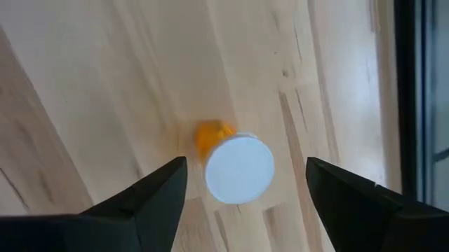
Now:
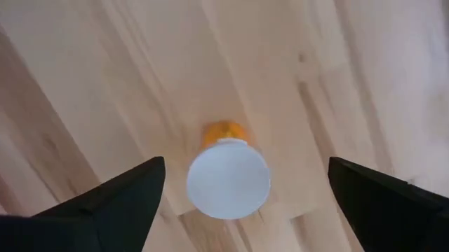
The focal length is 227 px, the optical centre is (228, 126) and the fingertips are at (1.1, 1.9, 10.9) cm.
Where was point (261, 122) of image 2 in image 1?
[246, 123]
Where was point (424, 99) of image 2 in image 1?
[362, 118]
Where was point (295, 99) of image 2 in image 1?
[275, 106]
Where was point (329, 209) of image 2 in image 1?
[294, 203]
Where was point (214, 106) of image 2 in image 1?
[207, 106]
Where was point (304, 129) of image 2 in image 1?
[281, 133]
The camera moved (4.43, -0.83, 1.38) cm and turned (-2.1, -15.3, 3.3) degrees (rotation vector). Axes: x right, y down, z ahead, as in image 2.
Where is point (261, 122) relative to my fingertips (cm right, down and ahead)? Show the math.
In image 1: (246, 123)
Lens distortion: small
With the camera's turn undone = (246, 123) rotated by (2.1, 15.3, -3.3) degrees = (309, 111)
Parallax in x = 309 − 261 = 48 px
Pixels from centre = 309 − 228 = 81 px
Depth = (focal length × move right − pixels from centre × move ahead) / parallax = (227 × 4.43 − 81 × 1.38) / 48 = (1005.61 − 111.78) / 48 = 893.83 / 48 = 18.6 cm
Right of the camera = (x − centre x) × depth / focal length = (261 − 228) × 18.6 / 227 = 2.7 cm
Down from the camera = (y − centre y) × depth / focal length = (122 − 126) × 18.6 / 227 = -0.3 cm
Offset = (right, down, depth) − fingertips = (2.7, -0.3, 18.6) − (1.1, 1.9, 10.9) = (1.6, -2.2, 7.7) cm
Between the fingers? no
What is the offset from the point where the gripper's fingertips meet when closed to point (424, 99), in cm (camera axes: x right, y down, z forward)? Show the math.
In image 1: (362, 118)
Lens distortion: small
With the camera's turn undone = (362, 118) rotated by (2.1, 15.3, -3.3) degrees = (461, 95)
Parallax in x = 461 − 424 = 37 px
Pixels from centre = 461 − 228 = 233 px
Depth = (focal length × move right − pixels from centre × move ahead) / parallax = (227 × 4.43 − 233 × 1.38) / 37 = (1005.61 − 321.54) / 37 = 684.07 / 37 = 18.5 cm
Right of the camera ≈ 16.2 cm
Down from the camera ≈ -2.2 cm
Offset = (right, down, depth) − fingertips = (16.2, -2.2, 18.5) − (1.1, 1.9, 10.9) = (15.1, -4.1, 7.6) cm
Between the fingers? no
